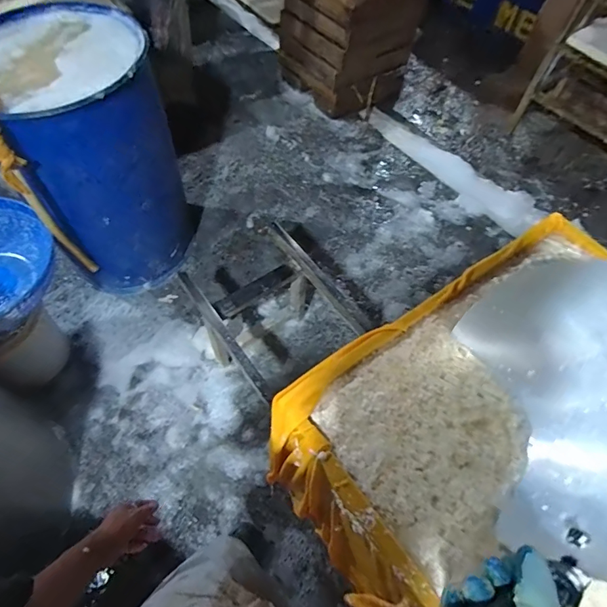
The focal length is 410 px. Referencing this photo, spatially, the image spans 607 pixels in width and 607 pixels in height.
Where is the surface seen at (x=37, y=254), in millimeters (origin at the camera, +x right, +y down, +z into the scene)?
(-943, -172, 1410)

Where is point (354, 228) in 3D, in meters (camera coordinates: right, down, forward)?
(0.237, -0.361, 1.993)

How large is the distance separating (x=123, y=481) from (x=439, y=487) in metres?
1.286

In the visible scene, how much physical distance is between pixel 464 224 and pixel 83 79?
170.5cm

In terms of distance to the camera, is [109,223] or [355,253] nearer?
[109,223]

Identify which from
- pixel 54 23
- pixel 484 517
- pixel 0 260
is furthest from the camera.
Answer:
pixel 0 260

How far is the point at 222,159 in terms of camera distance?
2.232 m

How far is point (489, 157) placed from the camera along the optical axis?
2329 mm

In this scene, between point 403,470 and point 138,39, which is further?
point 138,39

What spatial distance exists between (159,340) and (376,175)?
1381mm

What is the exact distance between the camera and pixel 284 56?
244.8cm

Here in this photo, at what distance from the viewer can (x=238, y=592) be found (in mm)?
640

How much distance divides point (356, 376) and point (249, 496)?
1.075 meters

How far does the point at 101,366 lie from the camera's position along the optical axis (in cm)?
160.1

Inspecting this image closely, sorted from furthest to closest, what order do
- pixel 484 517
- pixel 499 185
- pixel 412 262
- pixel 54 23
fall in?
pixel 499 185 > pixel 412 262 > pixel 54 23 > pixel 484 517

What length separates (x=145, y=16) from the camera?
1937mm

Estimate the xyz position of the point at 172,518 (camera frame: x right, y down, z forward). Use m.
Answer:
(-0.437, 0.715, 1.362)

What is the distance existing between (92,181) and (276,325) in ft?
2.784

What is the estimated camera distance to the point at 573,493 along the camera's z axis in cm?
46.2

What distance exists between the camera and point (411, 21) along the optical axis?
85.21 inches

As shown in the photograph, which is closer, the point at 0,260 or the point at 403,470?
the point at 403,470

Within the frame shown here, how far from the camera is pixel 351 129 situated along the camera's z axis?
2350mm

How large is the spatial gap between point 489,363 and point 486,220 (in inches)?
67.49
